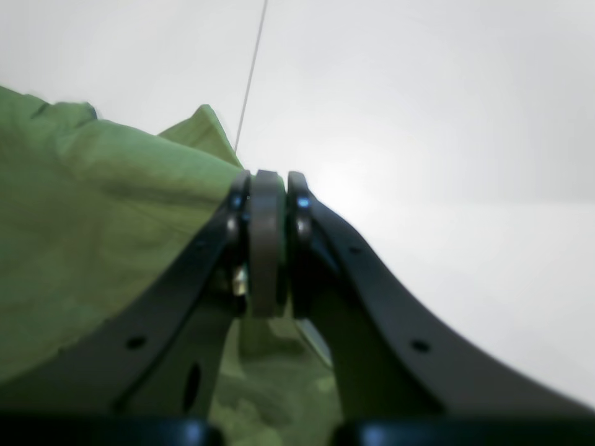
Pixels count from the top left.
[request] Does this frame include the table?
[reply] Yes
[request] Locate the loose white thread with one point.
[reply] Not in the image
